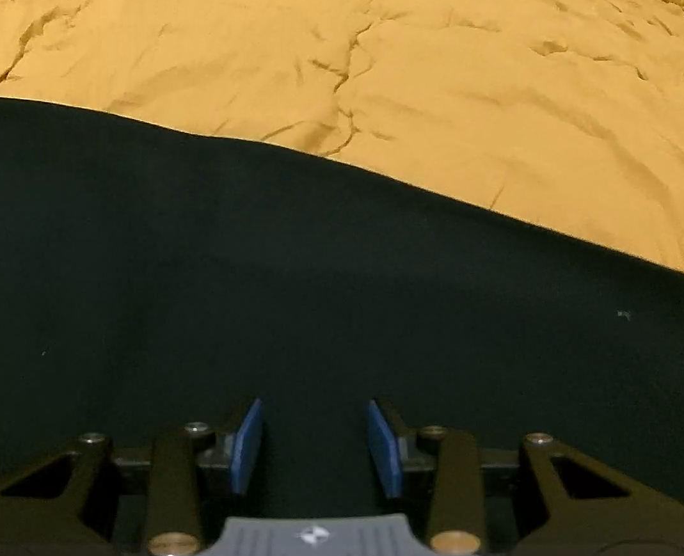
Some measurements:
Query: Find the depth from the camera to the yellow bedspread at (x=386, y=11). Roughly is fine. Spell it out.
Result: four hundred fifty-five millimetres
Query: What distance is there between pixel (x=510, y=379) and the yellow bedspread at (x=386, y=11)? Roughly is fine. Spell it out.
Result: four hundred twenty-three millimetres
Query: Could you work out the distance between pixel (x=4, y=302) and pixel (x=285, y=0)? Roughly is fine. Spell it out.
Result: four hundred thirty millimetres
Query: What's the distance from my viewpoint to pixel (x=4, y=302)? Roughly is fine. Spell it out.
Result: one hundred eighty-four millimetres
